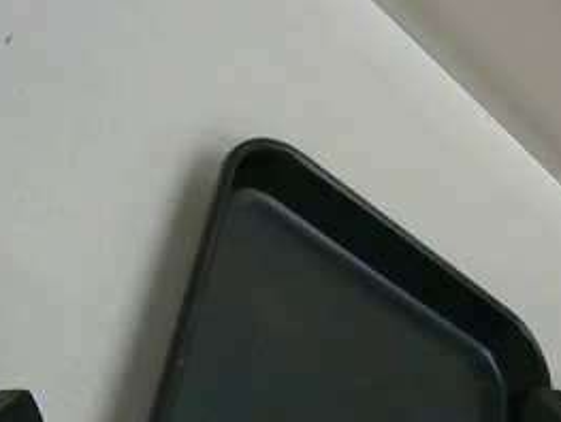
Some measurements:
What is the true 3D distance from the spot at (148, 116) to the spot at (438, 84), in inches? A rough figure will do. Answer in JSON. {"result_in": 11}
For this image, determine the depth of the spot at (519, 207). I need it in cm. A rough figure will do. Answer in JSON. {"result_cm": 60}
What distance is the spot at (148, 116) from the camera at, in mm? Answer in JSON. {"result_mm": 392}
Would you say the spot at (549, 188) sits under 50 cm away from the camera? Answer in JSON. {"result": false}
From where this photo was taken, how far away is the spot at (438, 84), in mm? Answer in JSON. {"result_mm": 597}
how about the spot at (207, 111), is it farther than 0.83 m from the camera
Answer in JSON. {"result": false}
